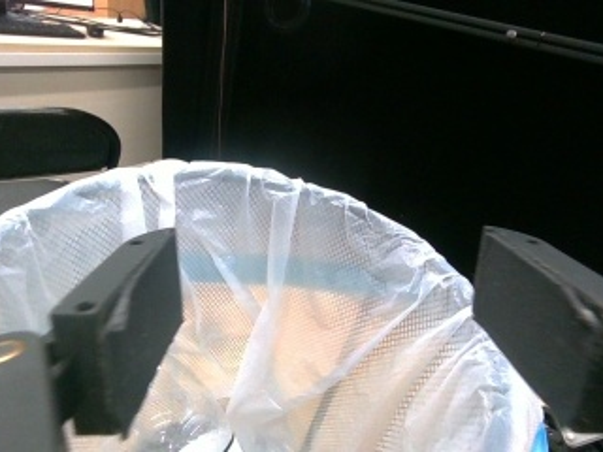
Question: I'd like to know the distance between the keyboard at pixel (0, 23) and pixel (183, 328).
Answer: 1.473 m

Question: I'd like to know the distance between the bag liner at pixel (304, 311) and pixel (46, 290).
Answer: 0.172 m

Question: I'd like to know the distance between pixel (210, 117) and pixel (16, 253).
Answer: 1.423 m

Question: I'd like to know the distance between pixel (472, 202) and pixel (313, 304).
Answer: 1.064 m

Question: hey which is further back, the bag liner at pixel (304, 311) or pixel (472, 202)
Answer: pixel (472, 202)

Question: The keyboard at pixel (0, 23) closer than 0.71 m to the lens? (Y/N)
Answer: N

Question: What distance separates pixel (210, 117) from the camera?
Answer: 1.520 m

